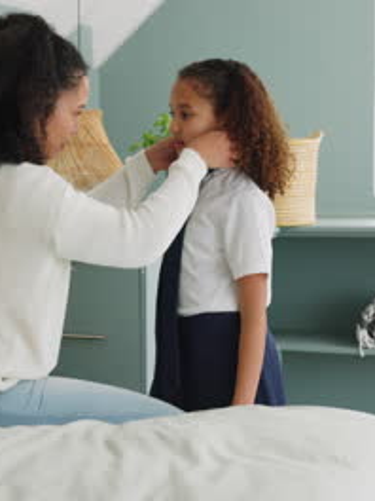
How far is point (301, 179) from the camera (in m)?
3.23
